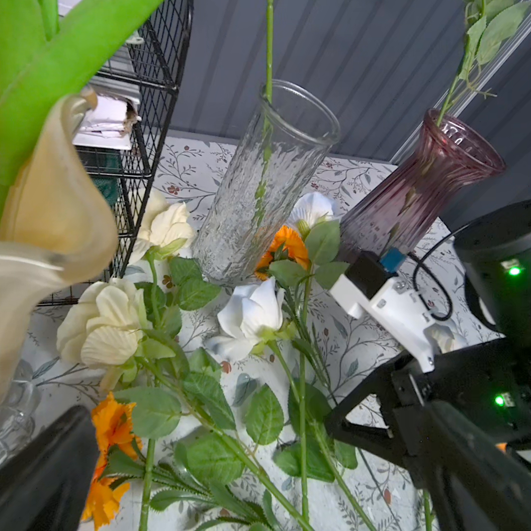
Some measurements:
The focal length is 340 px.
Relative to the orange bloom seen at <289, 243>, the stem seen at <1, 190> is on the left in the image.
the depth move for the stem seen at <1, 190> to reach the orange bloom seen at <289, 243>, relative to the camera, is farther
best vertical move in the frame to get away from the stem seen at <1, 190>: down
